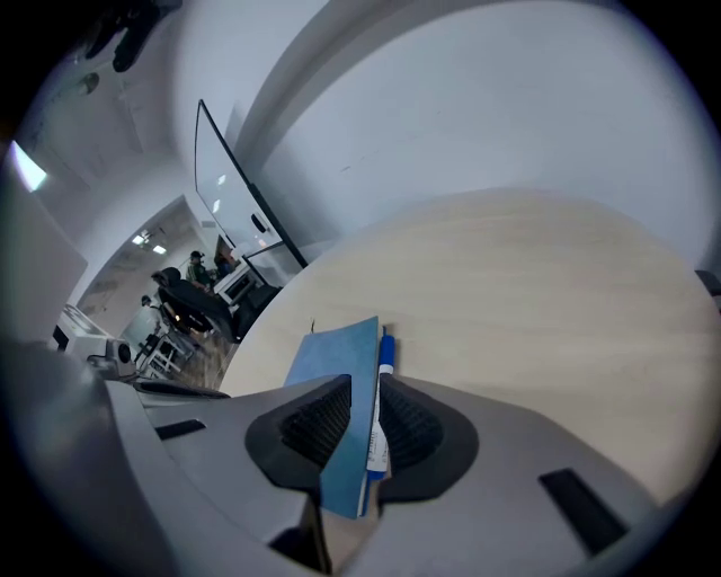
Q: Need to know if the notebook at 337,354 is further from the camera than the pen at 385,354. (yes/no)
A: yes
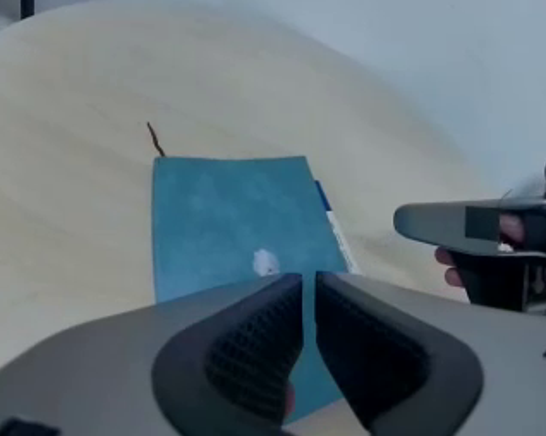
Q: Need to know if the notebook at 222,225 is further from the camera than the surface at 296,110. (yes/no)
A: no
